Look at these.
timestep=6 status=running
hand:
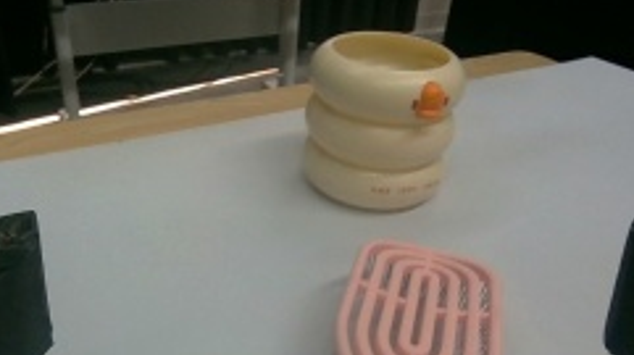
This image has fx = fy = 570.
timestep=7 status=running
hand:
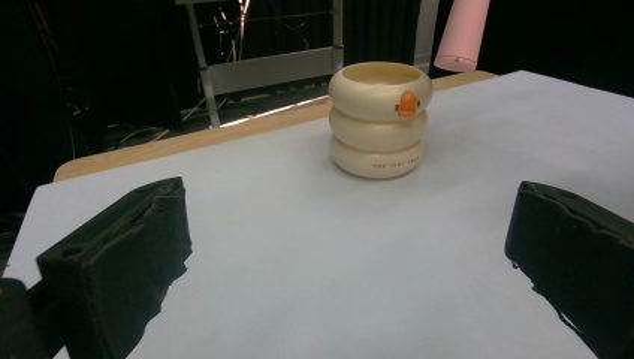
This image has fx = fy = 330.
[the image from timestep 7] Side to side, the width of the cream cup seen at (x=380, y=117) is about ten centimetres.
